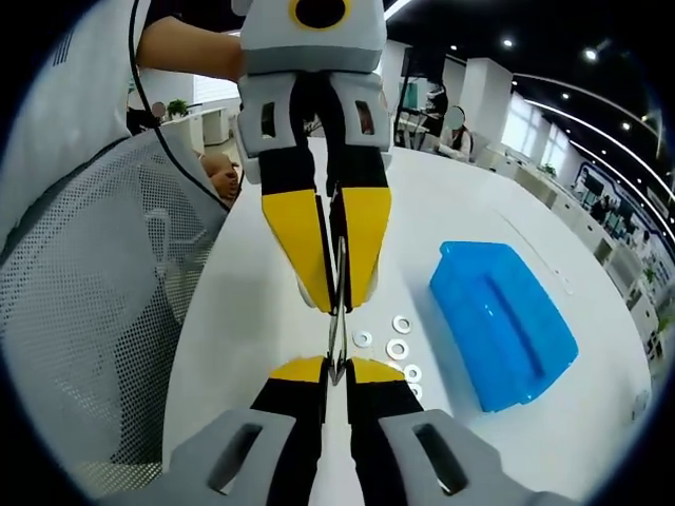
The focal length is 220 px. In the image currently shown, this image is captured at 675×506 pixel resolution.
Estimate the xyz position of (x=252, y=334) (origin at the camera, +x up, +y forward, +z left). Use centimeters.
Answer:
(-6.1, 16.3, 7.0)

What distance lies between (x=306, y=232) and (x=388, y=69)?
4.731 metres

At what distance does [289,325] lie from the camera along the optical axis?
17.6 cm

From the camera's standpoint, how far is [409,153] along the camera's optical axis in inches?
28.66

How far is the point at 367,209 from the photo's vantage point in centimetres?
8.3

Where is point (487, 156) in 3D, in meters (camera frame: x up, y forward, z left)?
(1.735, 2.890, -2.532)

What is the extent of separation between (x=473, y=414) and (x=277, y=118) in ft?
0.779

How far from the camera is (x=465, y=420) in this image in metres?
0.120

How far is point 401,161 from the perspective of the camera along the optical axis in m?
0.609

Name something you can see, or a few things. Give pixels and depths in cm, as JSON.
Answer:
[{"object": "open rectangular tub", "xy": [507, 323], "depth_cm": 19.3}]

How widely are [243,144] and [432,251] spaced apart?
261mm

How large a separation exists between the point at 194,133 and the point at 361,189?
11.724 ft

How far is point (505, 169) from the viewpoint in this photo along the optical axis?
7.659 feet

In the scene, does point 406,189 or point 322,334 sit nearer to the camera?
point 322,334

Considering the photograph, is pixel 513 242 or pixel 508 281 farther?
pixel 513 242

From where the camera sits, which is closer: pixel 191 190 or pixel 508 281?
pixel 508 281

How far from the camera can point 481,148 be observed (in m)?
1.876

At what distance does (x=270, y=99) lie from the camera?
3.38 inches
